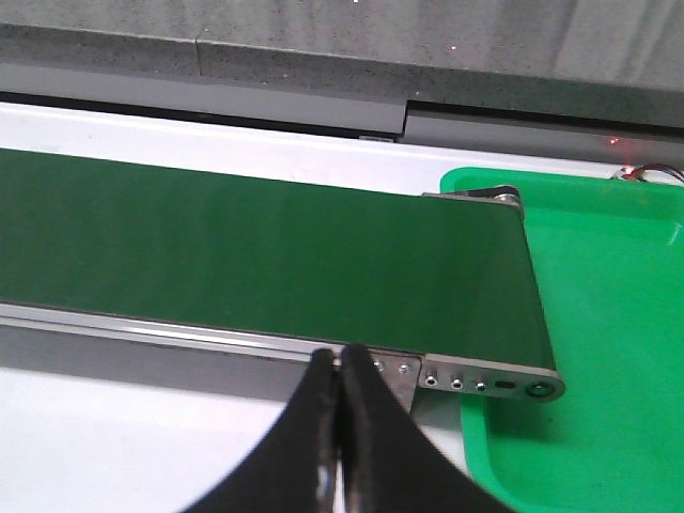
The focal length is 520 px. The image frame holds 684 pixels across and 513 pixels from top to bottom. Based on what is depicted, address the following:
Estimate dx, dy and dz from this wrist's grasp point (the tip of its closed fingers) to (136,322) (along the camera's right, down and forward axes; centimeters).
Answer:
(-12.1, 1.4, 19.2)

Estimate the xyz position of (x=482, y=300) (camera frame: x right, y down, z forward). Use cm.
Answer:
(9.1, 3.6, 33.4)

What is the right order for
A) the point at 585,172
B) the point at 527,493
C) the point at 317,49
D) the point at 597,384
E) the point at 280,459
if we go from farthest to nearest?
1. the point at 585,172
2. the point at 317,49
3. the point at 597,384
4. the point at 527,493
5. the point at 280,459

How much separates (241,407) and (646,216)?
0.414 m

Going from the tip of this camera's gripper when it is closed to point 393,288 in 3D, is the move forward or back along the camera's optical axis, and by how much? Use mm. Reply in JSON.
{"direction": "forward", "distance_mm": 222}

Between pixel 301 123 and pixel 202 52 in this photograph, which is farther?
pixel 301 123

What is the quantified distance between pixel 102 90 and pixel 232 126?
0.147 m

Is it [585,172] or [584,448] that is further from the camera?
[585,172]

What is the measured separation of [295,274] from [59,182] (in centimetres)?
20.0

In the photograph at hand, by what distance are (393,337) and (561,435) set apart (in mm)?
135

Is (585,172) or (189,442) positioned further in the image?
(585,172)

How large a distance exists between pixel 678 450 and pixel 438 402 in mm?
153

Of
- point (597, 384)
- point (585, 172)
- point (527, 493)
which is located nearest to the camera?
point (527, 493)

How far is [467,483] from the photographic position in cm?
6.7

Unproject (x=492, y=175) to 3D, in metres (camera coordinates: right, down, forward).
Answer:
(0.146, -0.065, 0.501)

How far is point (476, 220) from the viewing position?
0.393m

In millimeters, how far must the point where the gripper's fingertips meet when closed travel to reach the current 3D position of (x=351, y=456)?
29

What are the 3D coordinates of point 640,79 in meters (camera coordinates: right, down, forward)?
(0.301, -0.164, 0.528)

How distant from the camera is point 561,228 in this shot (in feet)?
1.634

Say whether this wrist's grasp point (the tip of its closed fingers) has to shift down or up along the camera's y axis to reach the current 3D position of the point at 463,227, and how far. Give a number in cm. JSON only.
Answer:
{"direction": "up", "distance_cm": 4.4}

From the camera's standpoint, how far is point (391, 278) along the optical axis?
345 millimetres

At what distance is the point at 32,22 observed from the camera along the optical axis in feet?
1.790

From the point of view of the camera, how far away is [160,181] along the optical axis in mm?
406

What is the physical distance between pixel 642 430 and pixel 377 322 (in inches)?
7.63

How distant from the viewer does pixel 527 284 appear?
346 millimetres

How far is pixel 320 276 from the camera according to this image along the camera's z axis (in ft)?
1.125

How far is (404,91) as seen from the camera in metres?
0.545
